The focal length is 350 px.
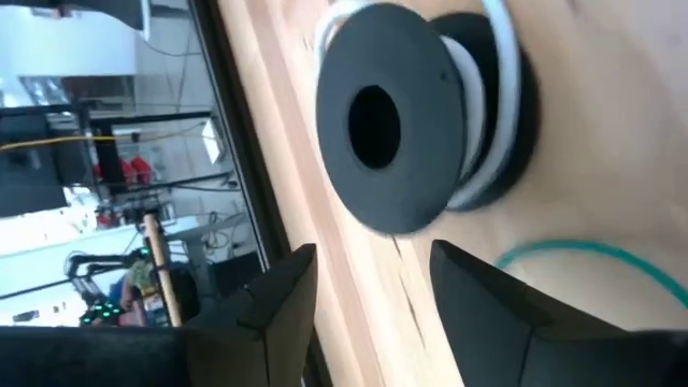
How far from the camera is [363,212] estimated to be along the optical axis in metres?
0.125

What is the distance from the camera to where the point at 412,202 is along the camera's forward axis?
0.104m

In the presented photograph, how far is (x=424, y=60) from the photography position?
0.289 ft

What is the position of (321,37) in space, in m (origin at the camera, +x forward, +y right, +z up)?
(0.177, -0.013, 0.081)

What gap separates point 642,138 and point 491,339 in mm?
59

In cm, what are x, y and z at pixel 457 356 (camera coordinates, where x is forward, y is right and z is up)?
(8.7, 2.8, -4.0)

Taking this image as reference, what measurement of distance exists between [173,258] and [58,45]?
407.1 centimetres

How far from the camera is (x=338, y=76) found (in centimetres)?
11.8

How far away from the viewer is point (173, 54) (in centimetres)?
354.3

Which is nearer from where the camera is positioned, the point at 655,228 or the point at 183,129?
the point at 655,228

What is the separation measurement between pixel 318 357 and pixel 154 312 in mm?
2196

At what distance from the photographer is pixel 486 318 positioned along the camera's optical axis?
0.073 metres

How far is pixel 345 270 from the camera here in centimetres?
21.1

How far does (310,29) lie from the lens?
188 millimetres

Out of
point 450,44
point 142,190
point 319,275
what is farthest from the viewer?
point 142,190

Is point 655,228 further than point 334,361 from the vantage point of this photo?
No

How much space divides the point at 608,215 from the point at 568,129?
0.025 metres

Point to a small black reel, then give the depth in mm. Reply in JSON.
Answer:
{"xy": [375, 113], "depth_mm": 113}
